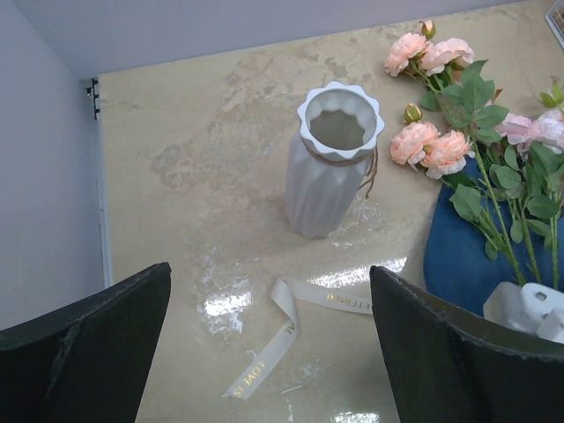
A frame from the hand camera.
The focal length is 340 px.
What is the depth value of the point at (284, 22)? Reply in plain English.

From where the picture was taken, the point at (284, 22) is about 0.571 m away.

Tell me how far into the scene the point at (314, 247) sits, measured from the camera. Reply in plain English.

The z-distance from the camera to the point at (314, 247) is 0.487 m.

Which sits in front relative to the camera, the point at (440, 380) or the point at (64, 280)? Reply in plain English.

For the point at (440, 380) versus the point at (64, 280), closer to the camera is the point at (440, 380).

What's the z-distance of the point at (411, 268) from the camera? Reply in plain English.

The distance between the camera and the point at (411, 268) comes out to 0.480 m.

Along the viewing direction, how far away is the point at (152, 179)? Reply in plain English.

From the look of it, the point at (152, 179) is 0.515 m from the camera.

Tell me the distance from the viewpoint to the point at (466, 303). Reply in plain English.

The point at (466, 303) appears at a camera distance of 0.464 m.

